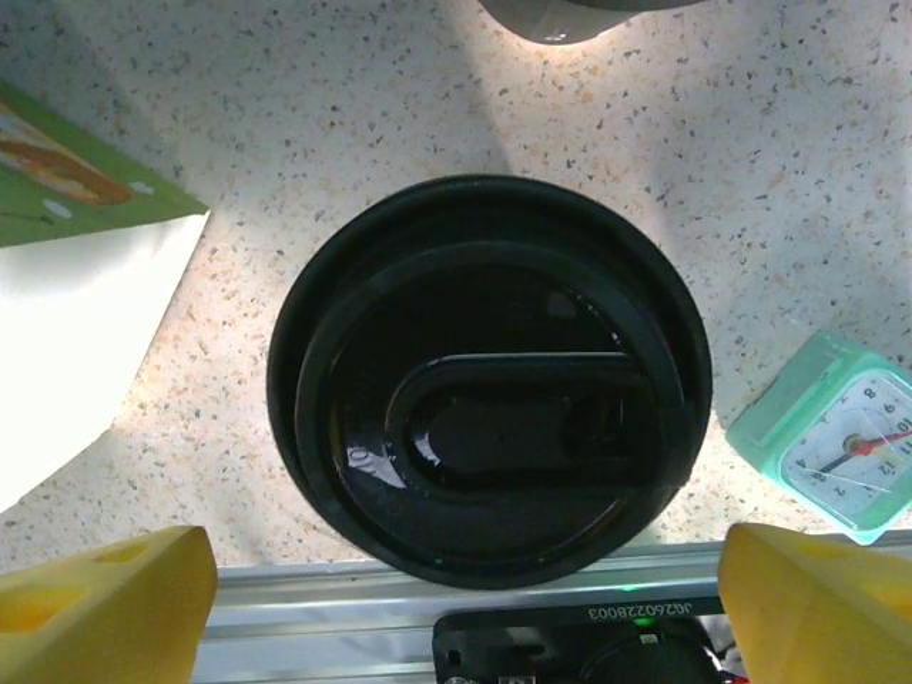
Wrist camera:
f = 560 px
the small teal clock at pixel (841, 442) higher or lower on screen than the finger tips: Higher
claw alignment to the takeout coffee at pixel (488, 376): Right: 0.004 m, up: 0.026 m
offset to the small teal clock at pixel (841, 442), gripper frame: Right: 0.143 m, down: 0.052 m, forward: 0.104 m
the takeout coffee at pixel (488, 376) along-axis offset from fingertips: 0.014 m
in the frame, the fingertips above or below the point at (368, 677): Above
